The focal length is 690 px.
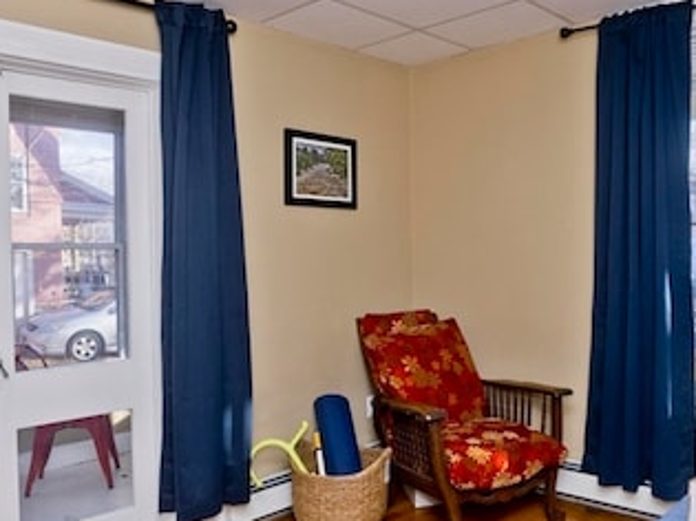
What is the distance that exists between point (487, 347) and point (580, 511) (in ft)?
3.16

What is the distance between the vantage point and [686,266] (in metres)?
2.88

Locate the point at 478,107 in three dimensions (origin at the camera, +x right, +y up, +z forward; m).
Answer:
(0.73, 0.84, 3.75)

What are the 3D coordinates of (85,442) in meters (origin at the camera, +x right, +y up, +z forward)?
(-1.08, -0.76, 2.99)

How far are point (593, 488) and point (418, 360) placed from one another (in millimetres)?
1066

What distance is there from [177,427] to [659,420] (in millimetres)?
2093

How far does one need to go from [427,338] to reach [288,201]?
1018 mm

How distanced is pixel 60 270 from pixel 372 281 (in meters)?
1.62

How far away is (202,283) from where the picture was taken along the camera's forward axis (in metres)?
3.04

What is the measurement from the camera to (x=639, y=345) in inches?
118

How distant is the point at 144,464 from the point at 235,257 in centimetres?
98

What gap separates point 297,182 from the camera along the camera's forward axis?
11.5 feet

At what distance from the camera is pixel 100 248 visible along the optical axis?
3.01 metres

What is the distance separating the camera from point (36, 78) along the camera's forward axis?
9.22 feet

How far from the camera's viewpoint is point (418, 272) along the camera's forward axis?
409cm

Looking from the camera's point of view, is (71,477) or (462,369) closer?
(71,477)

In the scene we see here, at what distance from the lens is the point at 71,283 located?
293 cm

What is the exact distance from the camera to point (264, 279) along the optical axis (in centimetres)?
341

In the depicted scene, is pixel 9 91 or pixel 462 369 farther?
pixel 462 369

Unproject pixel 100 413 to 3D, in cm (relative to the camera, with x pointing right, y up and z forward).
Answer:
(-102, -64, 299)
